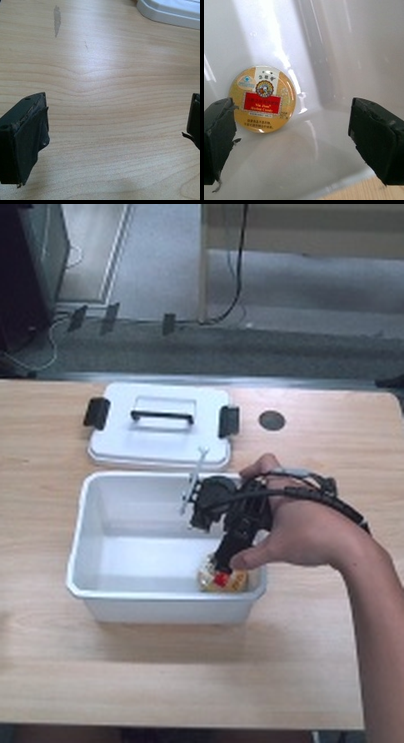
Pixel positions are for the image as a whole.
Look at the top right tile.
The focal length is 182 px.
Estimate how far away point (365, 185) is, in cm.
25.1
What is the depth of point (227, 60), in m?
0.200
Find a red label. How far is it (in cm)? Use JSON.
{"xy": [263, 98], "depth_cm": 18.6}
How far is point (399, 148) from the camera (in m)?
0.067
